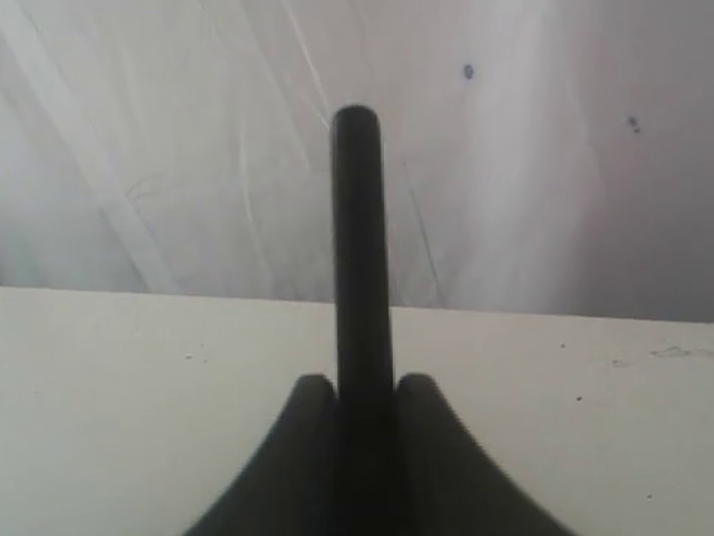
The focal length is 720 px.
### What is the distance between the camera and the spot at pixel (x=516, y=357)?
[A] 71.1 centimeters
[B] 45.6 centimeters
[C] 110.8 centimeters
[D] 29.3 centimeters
[B] 45.6 centimeters

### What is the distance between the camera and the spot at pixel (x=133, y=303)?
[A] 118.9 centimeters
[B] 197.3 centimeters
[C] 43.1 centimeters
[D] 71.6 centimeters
[D] 71.6 centimeters

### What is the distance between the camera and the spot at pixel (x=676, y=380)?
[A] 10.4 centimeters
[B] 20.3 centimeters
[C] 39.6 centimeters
[C] 39.6 centimeters

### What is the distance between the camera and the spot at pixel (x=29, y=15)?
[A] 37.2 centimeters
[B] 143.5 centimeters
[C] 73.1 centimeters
[C] 73.1 centimeters

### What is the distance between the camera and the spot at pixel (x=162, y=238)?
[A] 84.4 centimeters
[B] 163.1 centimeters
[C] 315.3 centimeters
[A] 84.4 centimeters

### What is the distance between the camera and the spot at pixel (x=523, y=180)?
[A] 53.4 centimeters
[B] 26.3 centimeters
[A] 53.4 centimeters

